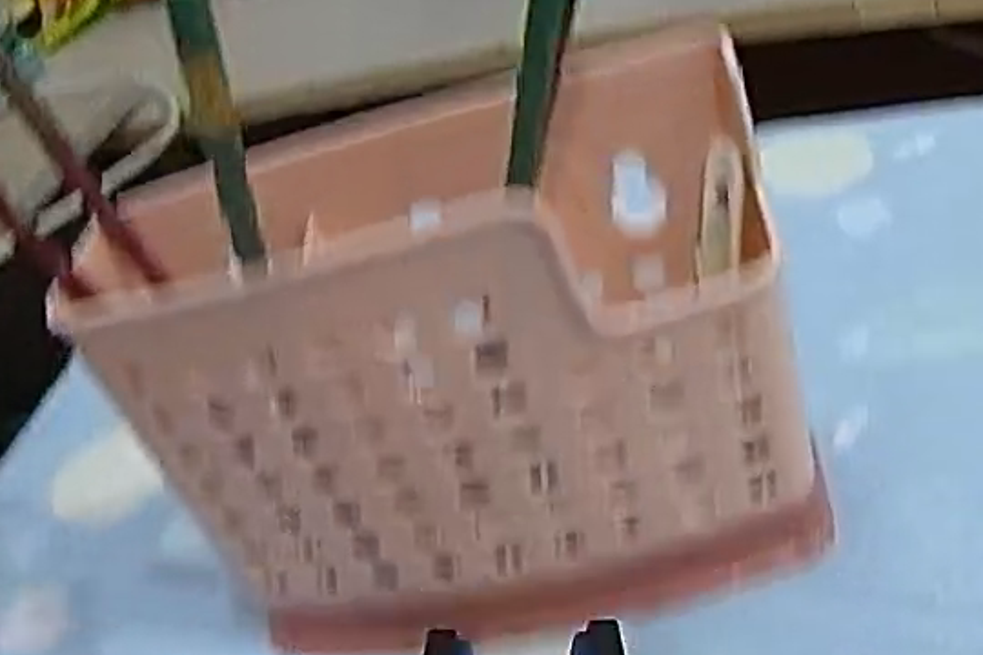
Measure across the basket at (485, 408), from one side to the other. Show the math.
Real size ≈ 15.8 cm
Edge pixels: (372, 117), (525, 631)
Size in pixels = √((525 − 372)² + (631 − 117)²) = 536 px
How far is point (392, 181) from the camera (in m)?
0.315
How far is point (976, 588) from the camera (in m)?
0.299
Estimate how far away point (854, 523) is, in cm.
33.2
